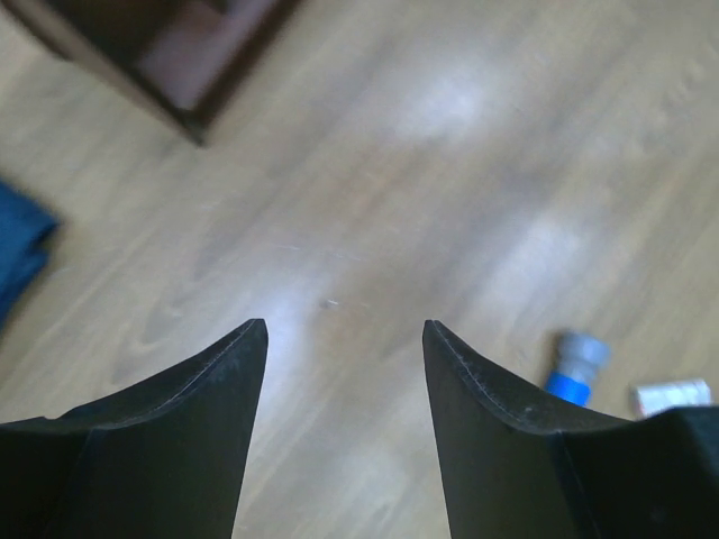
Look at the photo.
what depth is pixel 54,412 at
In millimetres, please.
311
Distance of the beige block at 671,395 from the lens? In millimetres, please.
328
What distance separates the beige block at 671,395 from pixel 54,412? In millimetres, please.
453
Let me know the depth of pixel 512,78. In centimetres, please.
34.6
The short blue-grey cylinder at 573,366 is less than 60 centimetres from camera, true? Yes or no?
Yes.
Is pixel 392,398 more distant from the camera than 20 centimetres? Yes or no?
Yes.
